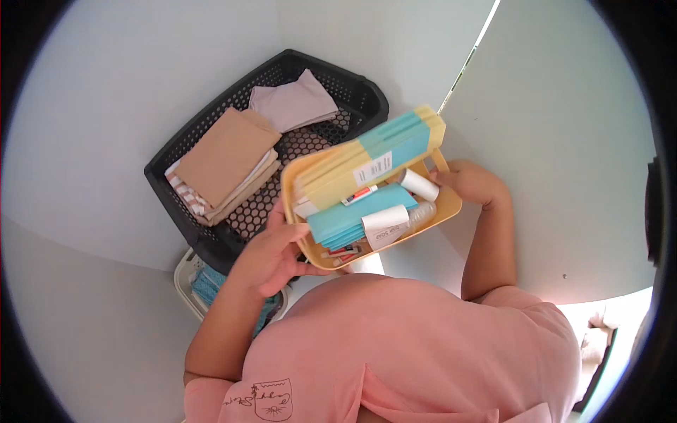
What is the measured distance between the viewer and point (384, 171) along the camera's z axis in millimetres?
314

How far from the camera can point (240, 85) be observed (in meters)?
0.463

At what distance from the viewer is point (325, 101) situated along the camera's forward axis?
1.722ft

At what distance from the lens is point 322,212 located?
0.333 meters

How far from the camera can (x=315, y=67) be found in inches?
19.73

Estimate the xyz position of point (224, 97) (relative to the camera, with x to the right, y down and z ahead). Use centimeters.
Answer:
(-27.8, -29.3, 45.0)

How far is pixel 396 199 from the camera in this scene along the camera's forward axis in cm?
32.3

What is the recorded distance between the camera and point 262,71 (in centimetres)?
48.6

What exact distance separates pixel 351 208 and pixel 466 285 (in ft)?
0.833

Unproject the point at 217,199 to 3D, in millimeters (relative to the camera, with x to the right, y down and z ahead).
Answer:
(-245, -26, 418)

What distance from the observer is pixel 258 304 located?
0.824ft

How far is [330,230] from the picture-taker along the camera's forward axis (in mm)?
305

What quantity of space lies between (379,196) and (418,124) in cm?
12.4

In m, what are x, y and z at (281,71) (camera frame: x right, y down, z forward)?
(-0.154, -0.427, 0.543)

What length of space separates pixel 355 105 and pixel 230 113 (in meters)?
0.327
